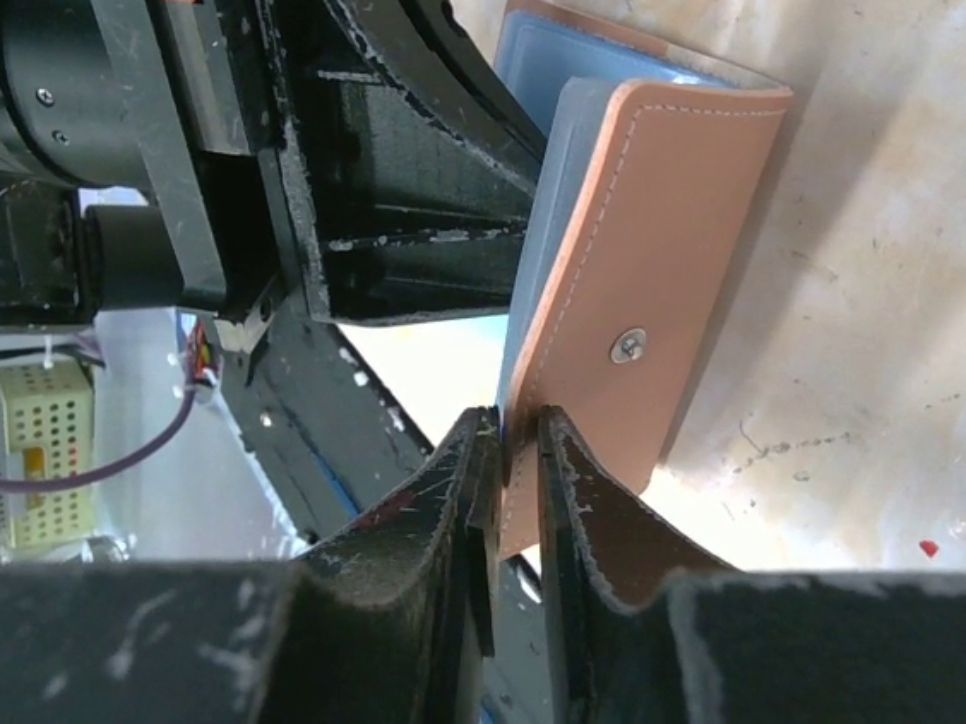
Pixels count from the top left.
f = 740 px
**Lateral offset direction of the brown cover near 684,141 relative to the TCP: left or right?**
Right.

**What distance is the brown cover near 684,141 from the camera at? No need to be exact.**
13 cm.

